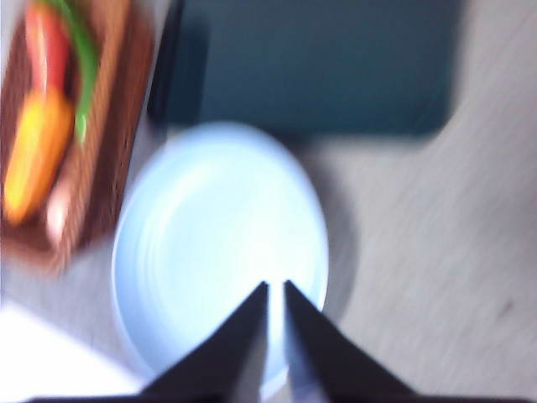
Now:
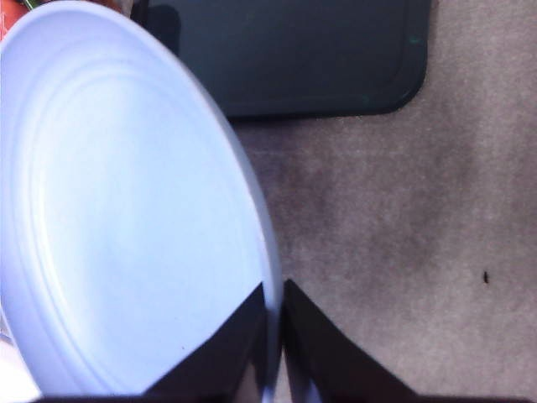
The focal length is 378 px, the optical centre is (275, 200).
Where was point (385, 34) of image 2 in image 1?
[417, 66]
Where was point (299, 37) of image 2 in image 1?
[331, 61]
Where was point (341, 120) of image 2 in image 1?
[369, 148]
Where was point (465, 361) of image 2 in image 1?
[477, 390]
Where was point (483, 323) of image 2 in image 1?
[497, 356]
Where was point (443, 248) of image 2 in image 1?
[462, 280]
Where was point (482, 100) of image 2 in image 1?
[510, 140]
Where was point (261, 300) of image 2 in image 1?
on the gripper
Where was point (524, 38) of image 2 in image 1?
out of view
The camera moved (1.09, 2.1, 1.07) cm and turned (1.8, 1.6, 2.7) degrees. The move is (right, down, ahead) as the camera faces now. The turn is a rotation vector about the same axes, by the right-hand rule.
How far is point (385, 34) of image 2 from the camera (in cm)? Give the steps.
Match in image 1: (417, 66)
Lens distortion: small
Without the rotation = (417, 66) rotated by (-1.8, -1.6, -2.7) degrees = (398, 74)
Shift in y = 74 - 34 = 40 px
Pixels from centre = 74 - 200 = -126 px
Depth = (focal length * move down - pixels from centre * move ahead) / shift = (378 * 2.1 - (-126) * 1.07) / 40 = (793.8 - (-134.82)) / 40 = 928.62 / 40 = 23.2 cm
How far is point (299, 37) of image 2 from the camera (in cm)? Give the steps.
Match in image 1: (331, 61)
Lens distortion: small
Without the rotation = (331, 61) rotated by (-1.8, -1.6, -2.7) degrees = (313, 73)
Shift in y = 73 - 37 = 36 px
Pixels from centre = 73 - 200 = -127 px
Depth = (focal length * move down - pixels from centre * move ahead) / shift = (378 * 2.1 - (-127) * 1.07) / 36 = (793.8 - (-135.89)) / 36 = 929.69 / 36 = 25.8 cm
